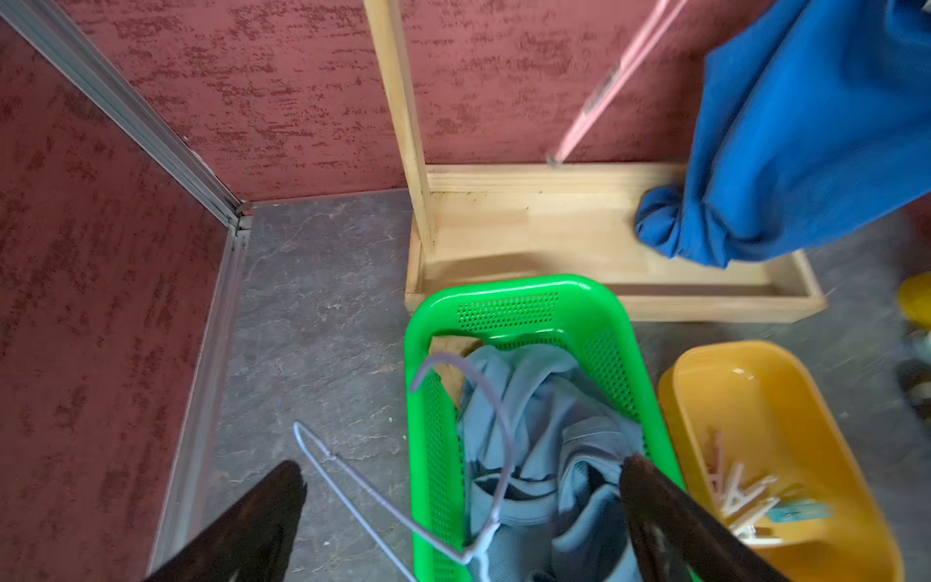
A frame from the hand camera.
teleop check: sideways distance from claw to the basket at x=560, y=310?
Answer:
It comes to 5.3 in right.
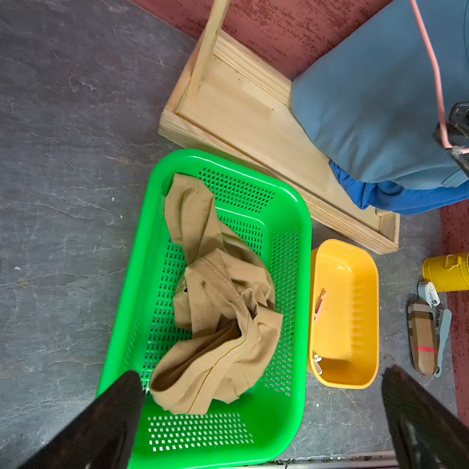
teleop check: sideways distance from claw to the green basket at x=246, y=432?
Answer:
It comes to 0.9 in left.
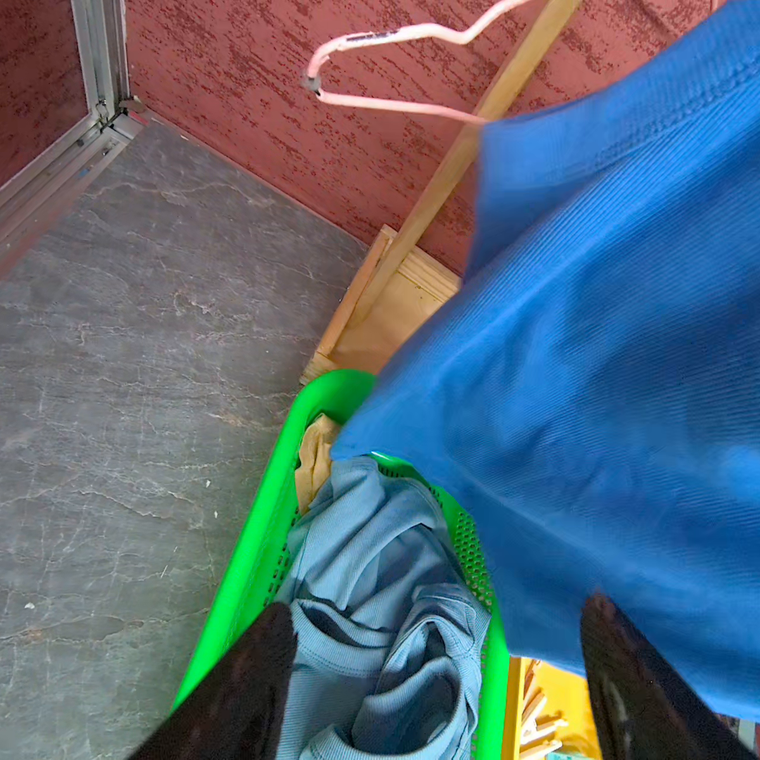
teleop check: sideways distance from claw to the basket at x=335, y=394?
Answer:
It comes to 4.1 in left.
